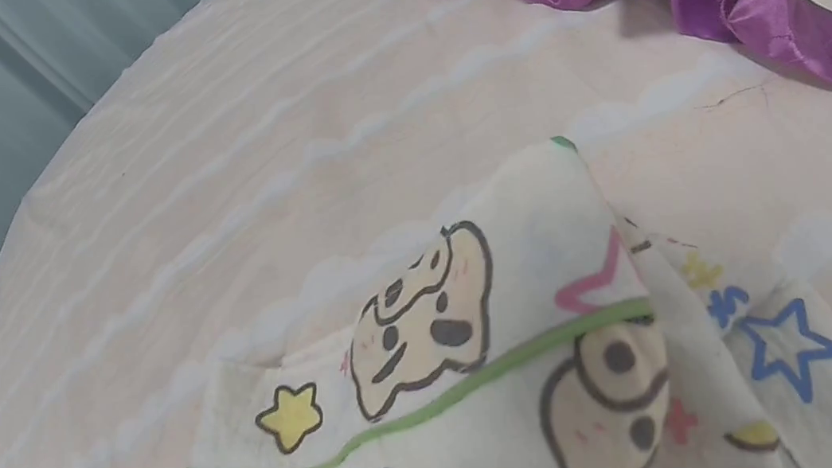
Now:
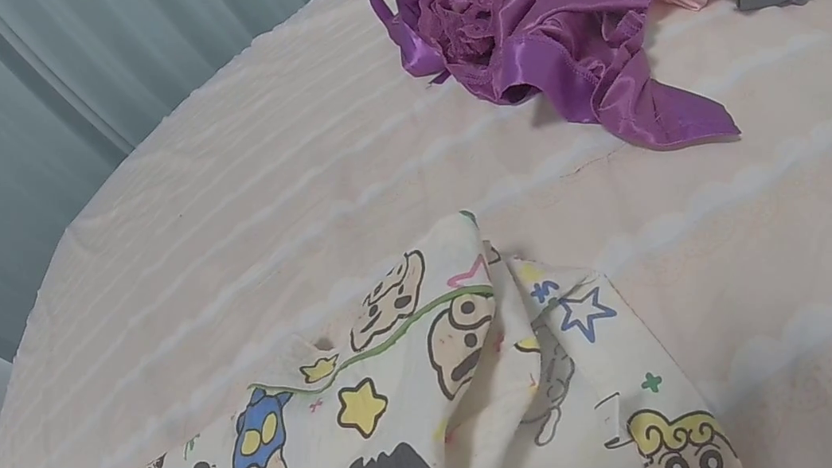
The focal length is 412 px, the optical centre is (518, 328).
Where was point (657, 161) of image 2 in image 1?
[827, 105]
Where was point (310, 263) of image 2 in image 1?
[274, 233]
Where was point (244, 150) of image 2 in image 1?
[200, 90]
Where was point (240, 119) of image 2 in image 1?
[200, 58]
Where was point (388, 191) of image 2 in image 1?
[395, 123]
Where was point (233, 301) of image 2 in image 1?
[169, 291]
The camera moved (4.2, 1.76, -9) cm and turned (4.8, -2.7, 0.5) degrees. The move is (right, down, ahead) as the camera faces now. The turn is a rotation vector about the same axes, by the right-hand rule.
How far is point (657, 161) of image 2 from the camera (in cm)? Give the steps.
Same point in image 1: (827, 105)
Lens distortion: too large to triangulate
Estimated depth ≈ 20.4 cm
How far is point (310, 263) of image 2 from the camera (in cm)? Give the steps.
Same point in image 1: (274, 233)
Lens distortion: too large to triangulate
Estimated depth ≈ 25.8 cm
